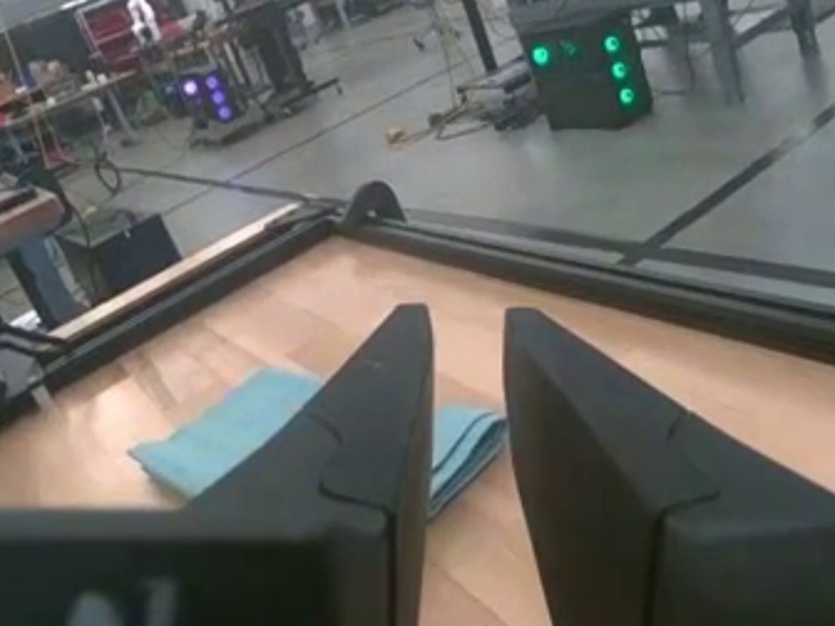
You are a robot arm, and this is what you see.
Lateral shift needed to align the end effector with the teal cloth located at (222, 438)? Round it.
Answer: 5 inches to the left.
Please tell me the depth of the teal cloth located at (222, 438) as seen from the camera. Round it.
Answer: Looks like 20 inches.
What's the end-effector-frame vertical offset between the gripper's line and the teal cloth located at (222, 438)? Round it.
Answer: 10 inches down in the wrist view.
